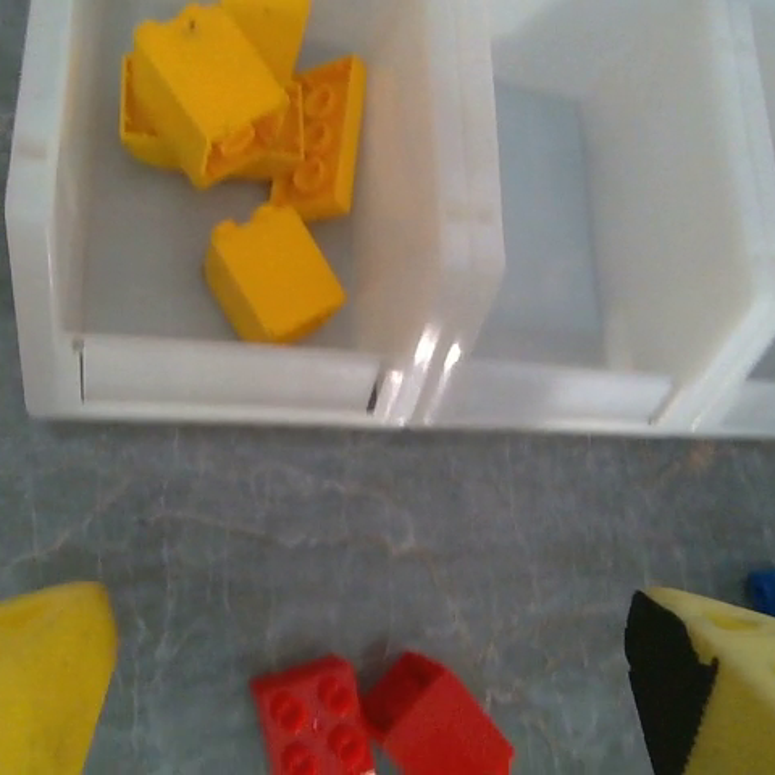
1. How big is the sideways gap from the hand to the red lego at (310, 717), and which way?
left: 1.7 centimetres
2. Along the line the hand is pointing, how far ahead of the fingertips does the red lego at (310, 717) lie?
6.5 centimetres
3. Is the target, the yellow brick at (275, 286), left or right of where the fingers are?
left
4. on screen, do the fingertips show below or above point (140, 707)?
above
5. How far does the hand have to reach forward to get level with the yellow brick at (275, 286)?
13.5 centimetres
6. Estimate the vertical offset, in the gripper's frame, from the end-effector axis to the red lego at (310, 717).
down: 10.8 centimetres
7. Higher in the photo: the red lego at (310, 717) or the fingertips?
the fingertips
